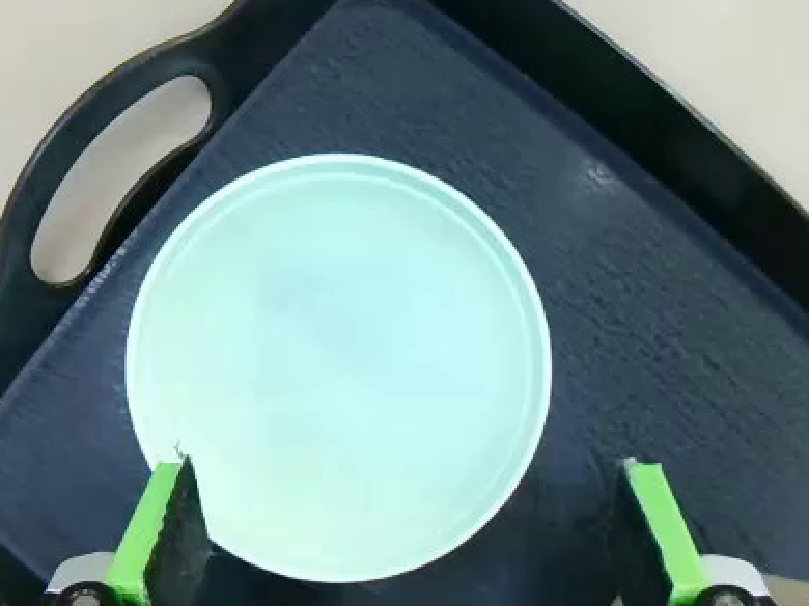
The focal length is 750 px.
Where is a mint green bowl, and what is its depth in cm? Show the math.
Position in the image: (339, 341)
Edges: (203, 202), (478, 529)
Size in pixels = sqrt((478 - 203)^2 + (529 - 202)^2) = 427 px
Physical size: about 11.3 cm
Depth = focal length * physical size / size in pixels = 750 * 11.3 / 427 = 19.8 cm
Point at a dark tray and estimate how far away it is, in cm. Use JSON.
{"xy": [727, 349], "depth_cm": 26.9}
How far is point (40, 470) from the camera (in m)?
0.228
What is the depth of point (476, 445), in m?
0.196
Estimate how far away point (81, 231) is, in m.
0.246
